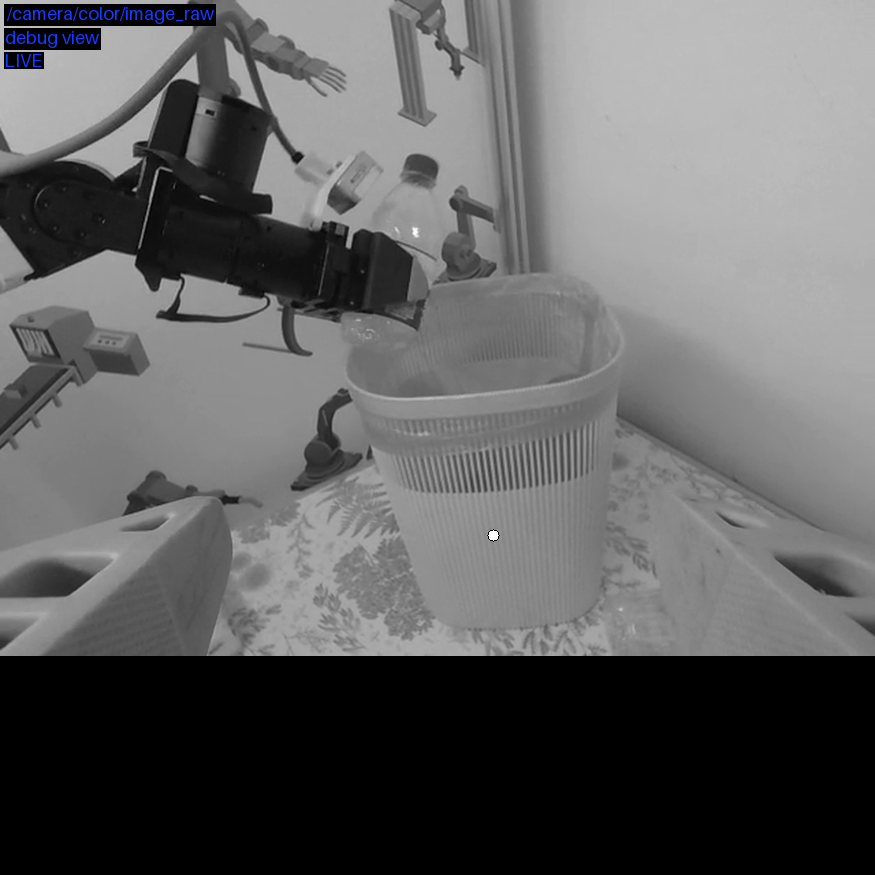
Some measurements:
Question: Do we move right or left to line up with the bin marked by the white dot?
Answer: From what I can see, right.

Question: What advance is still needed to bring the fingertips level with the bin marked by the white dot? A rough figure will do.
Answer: I'd say 0.28 metres.

